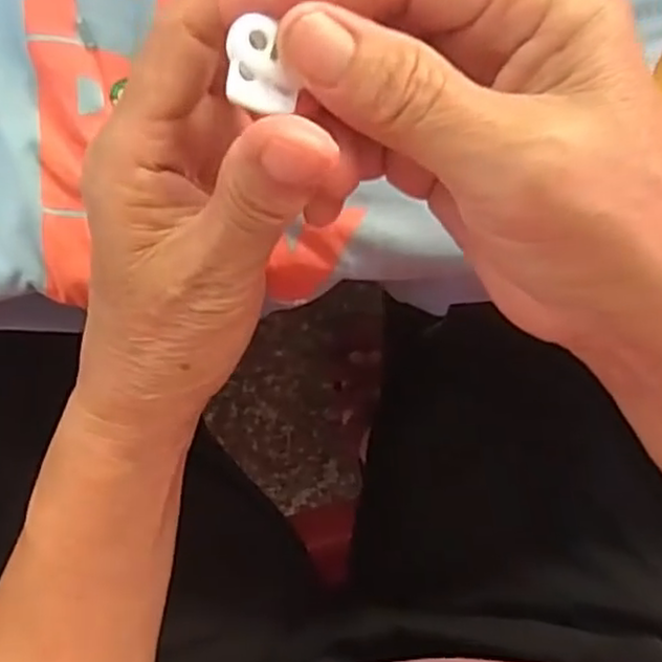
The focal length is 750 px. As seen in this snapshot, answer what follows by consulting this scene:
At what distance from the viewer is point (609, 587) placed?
410mm

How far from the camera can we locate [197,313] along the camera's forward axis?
0.205 metres

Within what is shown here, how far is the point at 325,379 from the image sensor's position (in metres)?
0.806

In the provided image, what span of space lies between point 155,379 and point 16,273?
0.080 m

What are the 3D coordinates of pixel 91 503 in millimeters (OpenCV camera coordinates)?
(-79, 56, 238)

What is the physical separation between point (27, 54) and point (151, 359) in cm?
12.9

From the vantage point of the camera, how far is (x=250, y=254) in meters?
0.193

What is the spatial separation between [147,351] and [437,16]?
119 millimetres

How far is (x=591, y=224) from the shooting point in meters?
0.175

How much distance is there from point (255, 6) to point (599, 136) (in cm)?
8.4

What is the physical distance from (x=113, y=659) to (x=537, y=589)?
244 millimetres

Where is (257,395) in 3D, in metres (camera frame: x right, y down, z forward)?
(-0.085, 0.069, 0.807)

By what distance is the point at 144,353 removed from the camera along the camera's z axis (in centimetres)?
21.5

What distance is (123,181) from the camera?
195mm

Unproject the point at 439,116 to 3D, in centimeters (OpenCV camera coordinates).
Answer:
(2.3, -4.9, 17.2)

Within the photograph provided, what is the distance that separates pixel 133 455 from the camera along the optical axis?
0.239m

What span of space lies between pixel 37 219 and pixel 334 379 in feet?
1.851

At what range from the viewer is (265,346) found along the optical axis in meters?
0.795
